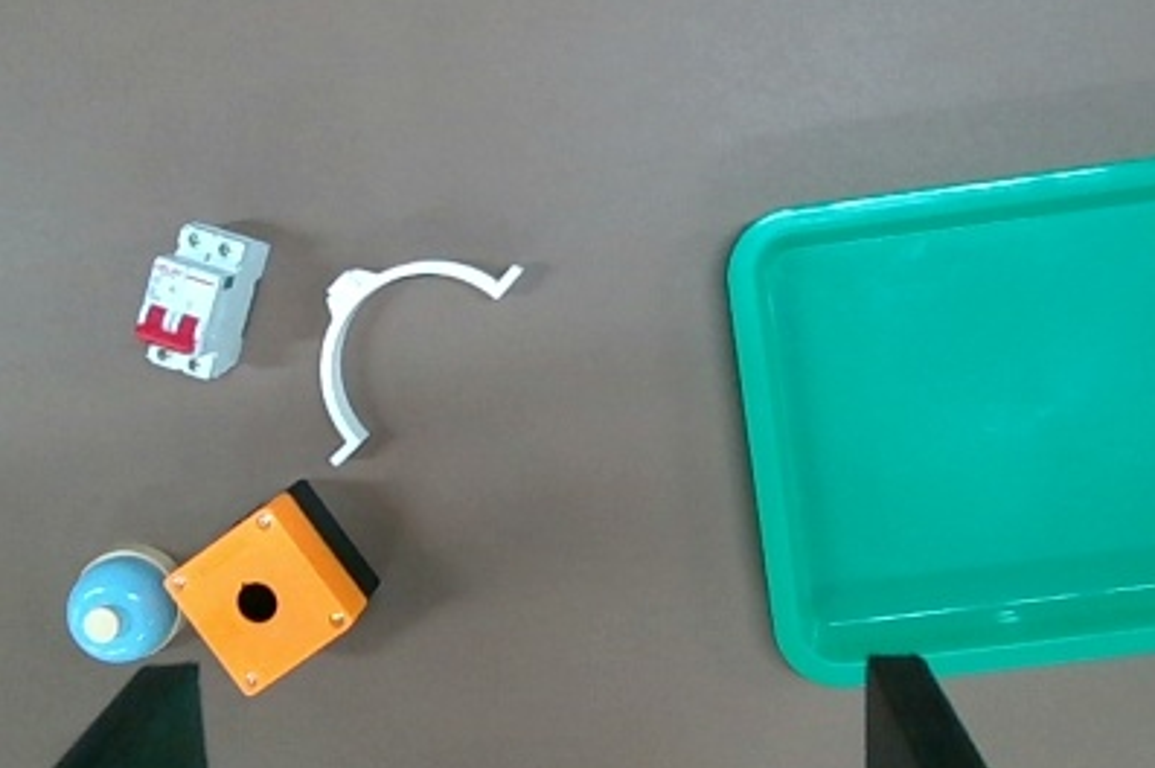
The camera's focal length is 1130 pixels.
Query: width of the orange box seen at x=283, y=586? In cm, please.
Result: Maybe 8.5 centimeters.
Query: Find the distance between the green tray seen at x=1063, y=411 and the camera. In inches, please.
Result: The depth is 24.5 inches.
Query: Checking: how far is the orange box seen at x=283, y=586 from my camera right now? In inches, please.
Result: About 23.1 inches.
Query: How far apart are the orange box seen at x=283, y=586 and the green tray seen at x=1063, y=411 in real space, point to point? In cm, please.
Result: roughly 43.2 centimeters
